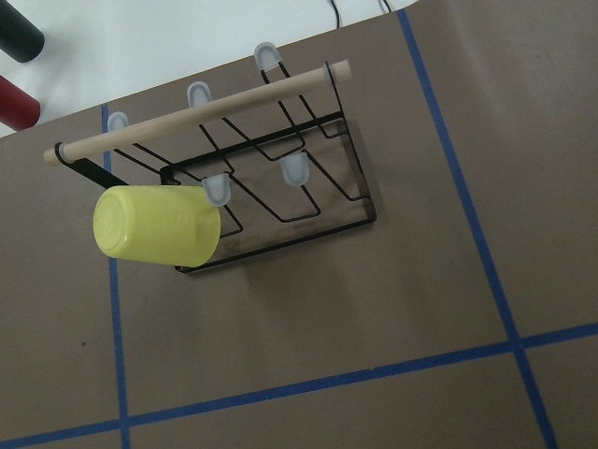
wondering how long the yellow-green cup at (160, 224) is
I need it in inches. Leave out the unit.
4.0
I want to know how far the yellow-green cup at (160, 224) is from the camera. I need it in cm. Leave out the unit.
34.4
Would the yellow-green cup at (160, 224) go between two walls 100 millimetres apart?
Yes.
